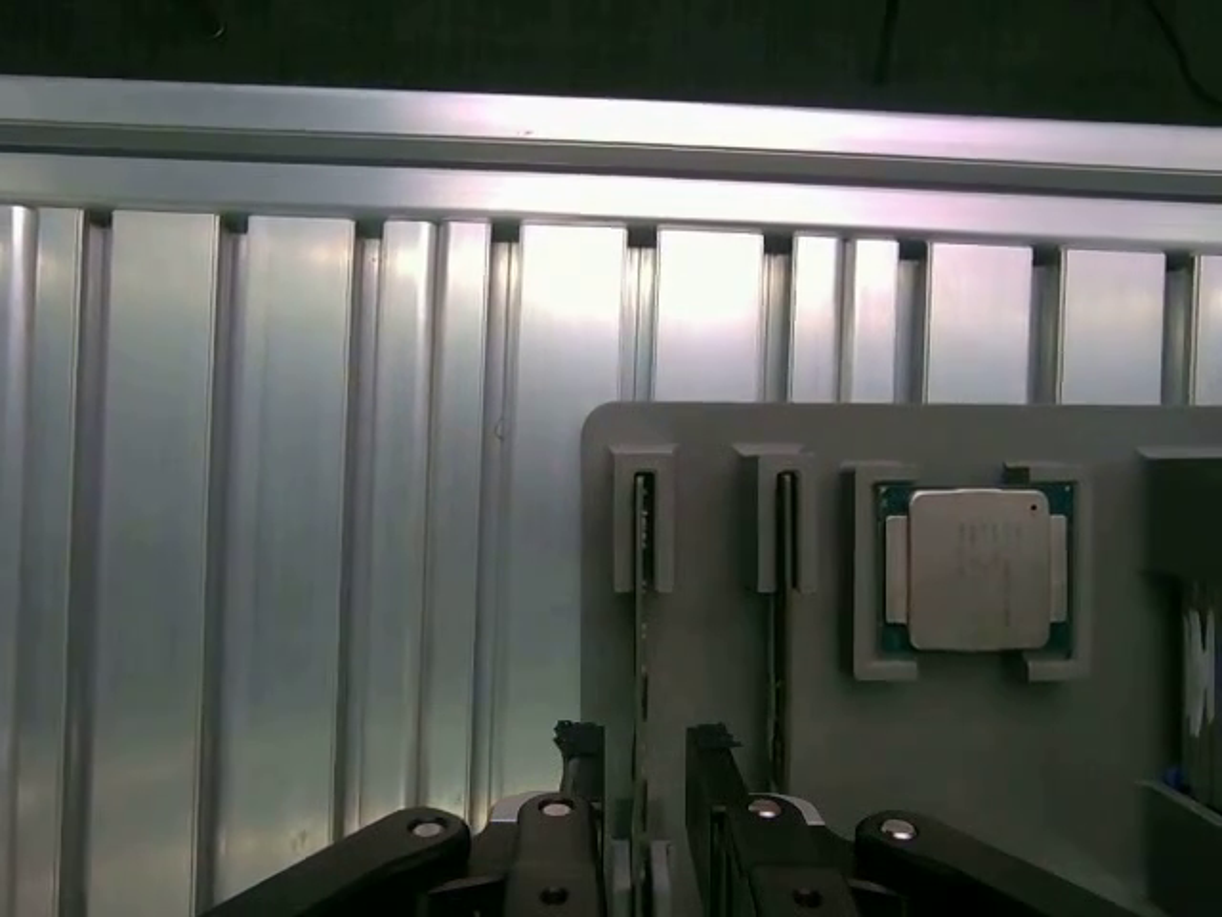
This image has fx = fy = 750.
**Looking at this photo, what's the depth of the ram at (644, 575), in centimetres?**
~19.3 cm

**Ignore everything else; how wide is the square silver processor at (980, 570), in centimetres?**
~3.9 cm

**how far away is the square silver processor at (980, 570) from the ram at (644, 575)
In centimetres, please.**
~8.9 cm

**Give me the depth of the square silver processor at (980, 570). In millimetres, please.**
~198 mm

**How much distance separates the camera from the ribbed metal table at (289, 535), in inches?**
~8.6 in

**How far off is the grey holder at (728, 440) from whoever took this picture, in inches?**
~8.3 in

